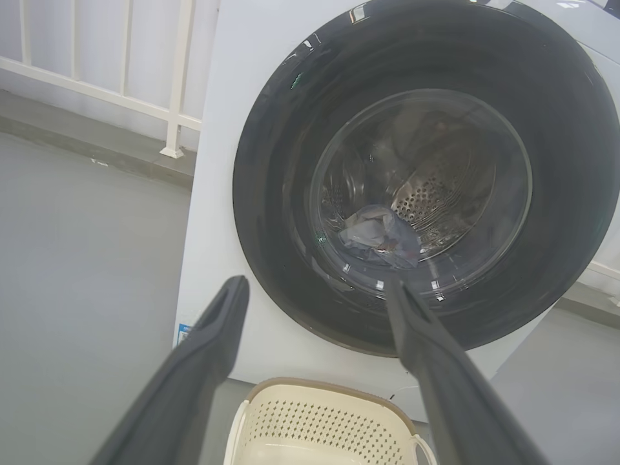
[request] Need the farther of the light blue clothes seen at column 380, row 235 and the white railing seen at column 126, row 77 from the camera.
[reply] The white railing
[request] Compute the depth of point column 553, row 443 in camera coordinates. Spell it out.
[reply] Sixty-seven centimetres
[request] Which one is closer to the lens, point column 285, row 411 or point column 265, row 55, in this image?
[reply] Point column 265, row 55
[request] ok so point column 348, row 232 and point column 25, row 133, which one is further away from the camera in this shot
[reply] Point column 25, row 133
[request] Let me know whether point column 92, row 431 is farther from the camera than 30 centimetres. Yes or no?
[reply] Yes
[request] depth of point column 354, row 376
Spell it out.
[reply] Fifty-six centimetres
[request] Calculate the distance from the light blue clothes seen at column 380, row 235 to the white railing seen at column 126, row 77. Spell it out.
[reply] One hundred centimetres
